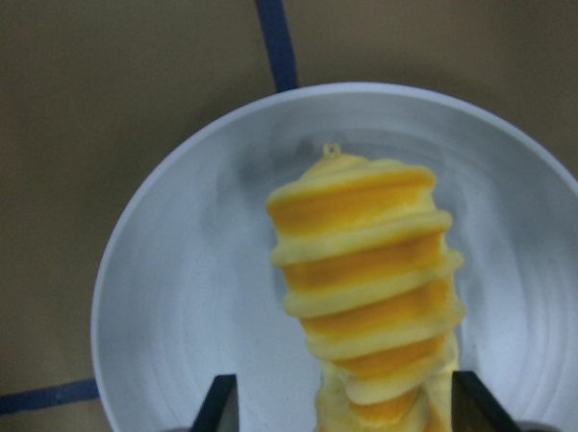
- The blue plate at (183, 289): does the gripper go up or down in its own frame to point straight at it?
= up
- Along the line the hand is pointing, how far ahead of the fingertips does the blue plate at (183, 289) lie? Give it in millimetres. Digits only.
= 32
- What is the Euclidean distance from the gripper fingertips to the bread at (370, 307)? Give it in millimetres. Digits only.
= 41
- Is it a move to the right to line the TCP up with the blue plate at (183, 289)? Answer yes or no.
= No
